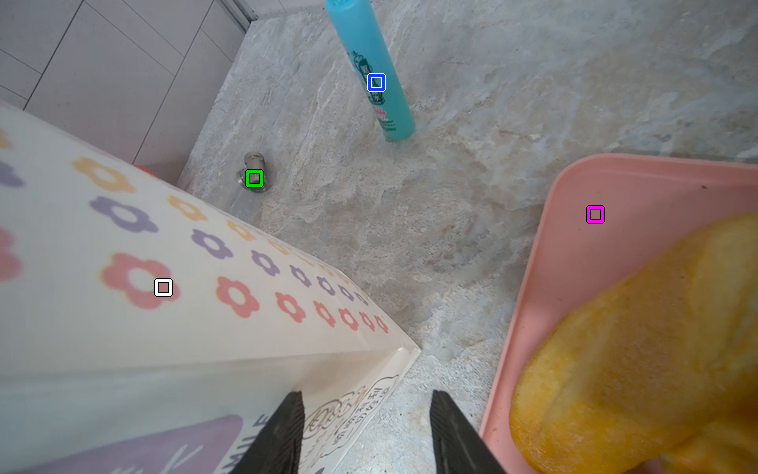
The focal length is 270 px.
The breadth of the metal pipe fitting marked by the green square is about 40 millimetres.
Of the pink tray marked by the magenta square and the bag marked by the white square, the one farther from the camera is the pink tray.
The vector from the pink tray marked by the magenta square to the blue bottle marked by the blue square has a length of 199 millimetres.
